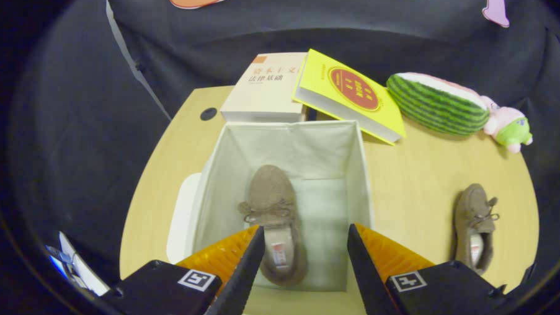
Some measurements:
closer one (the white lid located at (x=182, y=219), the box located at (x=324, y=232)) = The box
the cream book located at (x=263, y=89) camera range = 409 mm
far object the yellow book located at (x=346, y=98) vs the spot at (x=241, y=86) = The spot at (x=241, y=86)
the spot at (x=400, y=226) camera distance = 305 mm
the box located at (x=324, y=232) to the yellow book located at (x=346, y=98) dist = 286 mm
